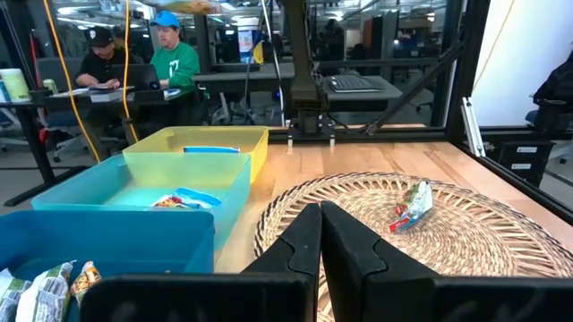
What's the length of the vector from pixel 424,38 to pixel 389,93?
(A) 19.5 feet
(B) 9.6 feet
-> B
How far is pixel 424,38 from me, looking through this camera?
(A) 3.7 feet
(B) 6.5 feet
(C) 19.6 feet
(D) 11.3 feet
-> D
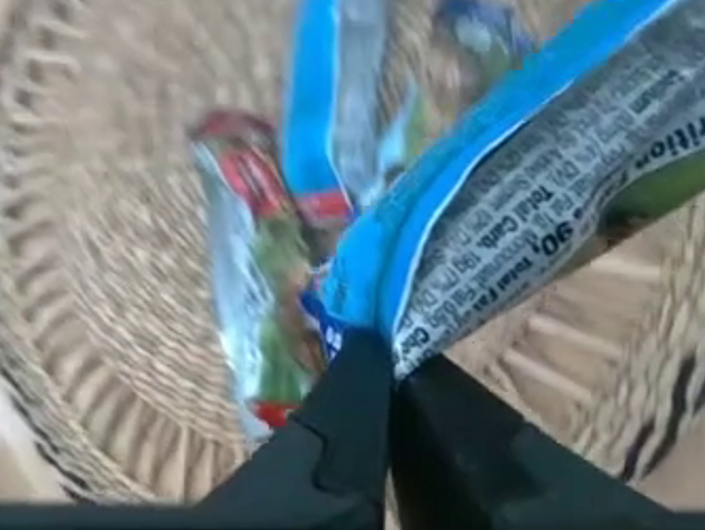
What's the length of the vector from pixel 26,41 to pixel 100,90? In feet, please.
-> 0.2 feet
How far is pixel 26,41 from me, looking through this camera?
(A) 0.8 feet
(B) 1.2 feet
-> B
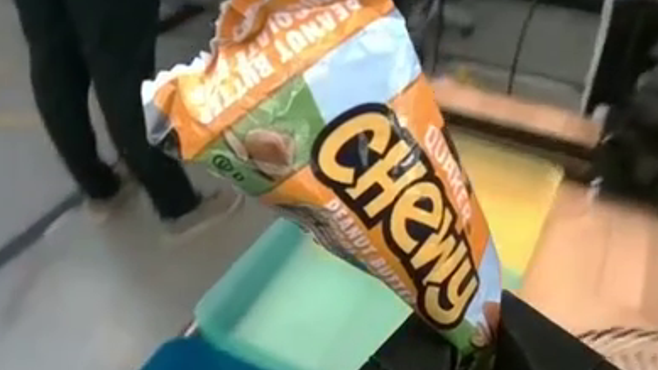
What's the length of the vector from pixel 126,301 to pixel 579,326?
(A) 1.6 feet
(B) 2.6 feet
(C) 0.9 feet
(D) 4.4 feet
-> D
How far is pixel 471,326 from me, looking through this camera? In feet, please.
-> 0.3 feet
